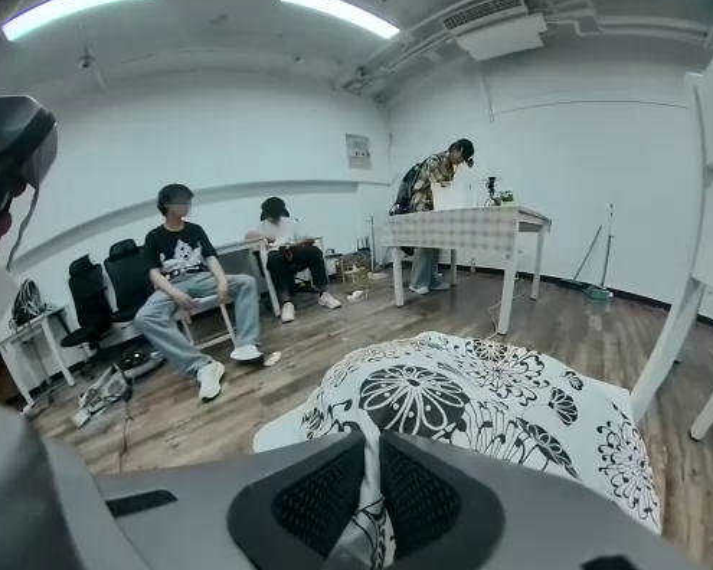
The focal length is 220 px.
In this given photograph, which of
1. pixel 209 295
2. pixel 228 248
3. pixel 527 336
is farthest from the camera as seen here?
pixel 228 248

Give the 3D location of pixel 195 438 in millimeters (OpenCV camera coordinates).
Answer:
(-690, 596, 647)

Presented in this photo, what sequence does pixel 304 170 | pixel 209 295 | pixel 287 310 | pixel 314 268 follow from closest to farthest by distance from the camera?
pixel 209 295 → pixel 287 310 → pixel 314 268 → pixel 304 170

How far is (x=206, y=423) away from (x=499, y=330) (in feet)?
5.401

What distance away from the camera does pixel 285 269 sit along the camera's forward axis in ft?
6.593

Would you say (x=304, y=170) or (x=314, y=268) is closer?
(x=314, y=268)

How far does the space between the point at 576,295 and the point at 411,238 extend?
1.896 meters

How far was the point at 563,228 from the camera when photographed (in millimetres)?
1832

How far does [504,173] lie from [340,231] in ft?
7.876

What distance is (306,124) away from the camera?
2.711 meters

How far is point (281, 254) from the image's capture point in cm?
203.6

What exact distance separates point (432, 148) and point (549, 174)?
5.528 feet

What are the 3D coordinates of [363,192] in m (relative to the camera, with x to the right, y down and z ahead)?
(0.101, -1.521, 3.471)

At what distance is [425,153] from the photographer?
10.035 feet

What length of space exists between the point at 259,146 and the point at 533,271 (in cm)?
371.2

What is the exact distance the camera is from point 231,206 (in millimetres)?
2442

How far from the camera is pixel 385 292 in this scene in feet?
7.687

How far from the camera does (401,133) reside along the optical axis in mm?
3300

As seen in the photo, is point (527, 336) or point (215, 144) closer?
point (527, 336)

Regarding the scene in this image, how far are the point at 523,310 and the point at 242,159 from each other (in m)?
3.337

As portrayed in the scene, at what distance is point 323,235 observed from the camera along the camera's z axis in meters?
3.204

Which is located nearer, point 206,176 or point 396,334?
point 396,334

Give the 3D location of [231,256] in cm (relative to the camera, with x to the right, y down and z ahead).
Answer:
(-154.0, -37.8, 252.6)
